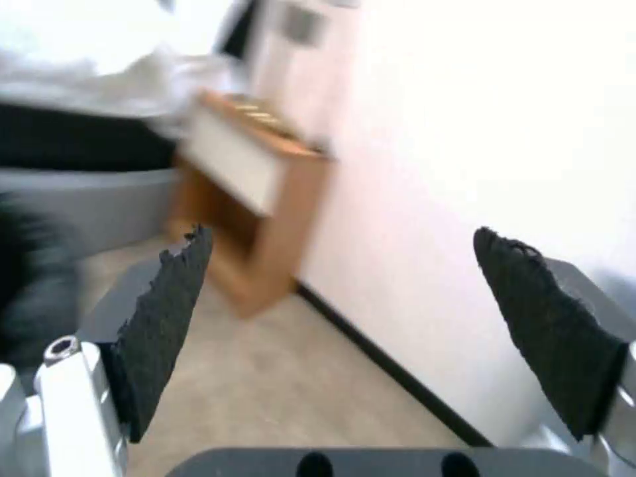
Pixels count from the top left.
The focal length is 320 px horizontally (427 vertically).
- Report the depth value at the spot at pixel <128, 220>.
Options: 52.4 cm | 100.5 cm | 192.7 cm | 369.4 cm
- 100.5 cm
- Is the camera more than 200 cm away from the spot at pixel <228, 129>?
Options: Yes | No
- No
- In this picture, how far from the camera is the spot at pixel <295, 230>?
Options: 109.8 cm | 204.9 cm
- 109.8 cm
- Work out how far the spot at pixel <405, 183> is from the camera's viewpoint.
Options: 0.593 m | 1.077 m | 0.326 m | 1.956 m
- 1.077 m
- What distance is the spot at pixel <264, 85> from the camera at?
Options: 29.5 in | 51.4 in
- 51.4 in
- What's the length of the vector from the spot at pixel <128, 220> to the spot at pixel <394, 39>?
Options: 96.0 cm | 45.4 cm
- 96.0 cm
